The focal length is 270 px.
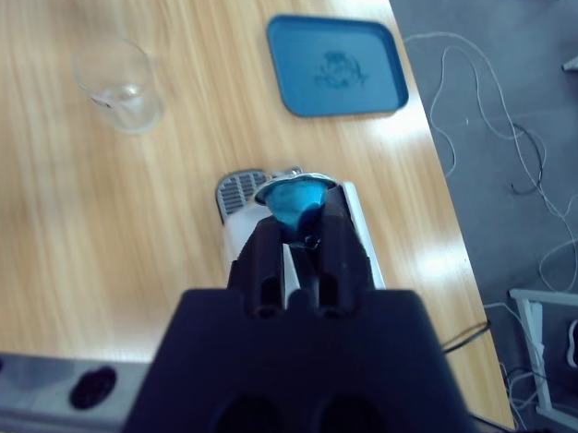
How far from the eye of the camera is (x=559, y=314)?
5.010 ft

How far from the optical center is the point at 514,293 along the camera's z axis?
1.473 meters

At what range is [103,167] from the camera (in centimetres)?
34.1

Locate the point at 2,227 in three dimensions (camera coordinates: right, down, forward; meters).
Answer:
(-0.315, 0.012, 0.301)

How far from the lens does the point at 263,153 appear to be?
404 millimetres

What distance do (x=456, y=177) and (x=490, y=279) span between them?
607 mm

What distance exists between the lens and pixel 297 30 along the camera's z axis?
0.452 metres

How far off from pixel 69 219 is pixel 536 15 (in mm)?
3230

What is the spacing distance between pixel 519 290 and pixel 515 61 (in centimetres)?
157.6

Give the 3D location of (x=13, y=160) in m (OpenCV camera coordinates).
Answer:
(-0.313, -0.064, 0.315)

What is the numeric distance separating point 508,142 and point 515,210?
1.452 ft

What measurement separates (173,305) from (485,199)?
1.801 m

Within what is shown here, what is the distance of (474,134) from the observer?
162.4 centimetres

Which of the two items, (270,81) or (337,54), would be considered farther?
(337,54)

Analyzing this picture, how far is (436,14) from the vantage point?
168.6 centimetres

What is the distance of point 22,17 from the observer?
34.1 cm

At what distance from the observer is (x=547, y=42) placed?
202.8 cm

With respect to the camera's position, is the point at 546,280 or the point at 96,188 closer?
the point at 96,188

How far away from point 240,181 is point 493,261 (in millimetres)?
1720

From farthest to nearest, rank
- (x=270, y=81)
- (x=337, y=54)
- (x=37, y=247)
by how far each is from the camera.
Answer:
(x=337, y=54) → (x=270, y=81) → (x=37, y=247)

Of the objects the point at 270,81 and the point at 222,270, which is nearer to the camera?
the point at 222,270

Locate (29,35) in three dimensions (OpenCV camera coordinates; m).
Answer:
(-0.322, -0.225, 0.340)

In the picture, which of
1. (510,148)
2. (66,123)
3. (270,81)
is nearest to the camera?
(66,123)
